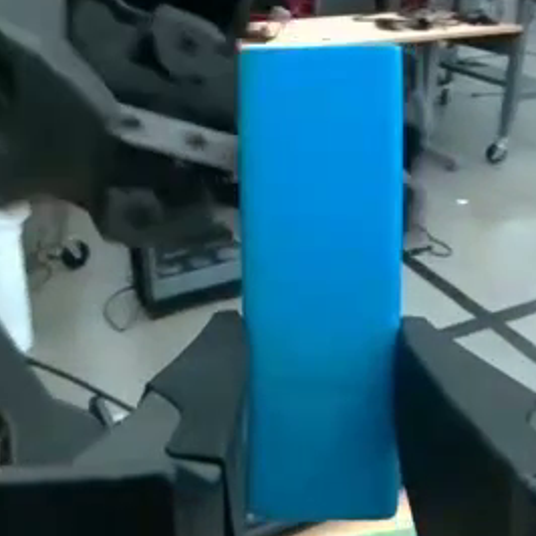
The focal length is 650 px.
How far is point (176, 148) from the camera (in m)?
0.190
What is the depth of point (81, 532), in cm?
3.5
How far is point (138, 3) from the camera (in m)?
0.202
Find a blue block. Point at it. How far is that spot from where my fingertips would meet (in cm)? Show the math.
Where the fingertips would meet: pixel (333, 339), depth ≈ 10.9 cm
Blue block: pixel (321, 244), depth ≈ 9.3 cm
Forward = object depth - fingertip depth = 9.3 - 10.9 = -1.6 cm
Right of the fingertips ≈ -0.3 cm
Down from the fingertips ≈ -1.6 cm
Distance = √(forward² + right² + down²) = √((-1.6)² + (-0.3)² + (-1.6)²) = 2.3 cm
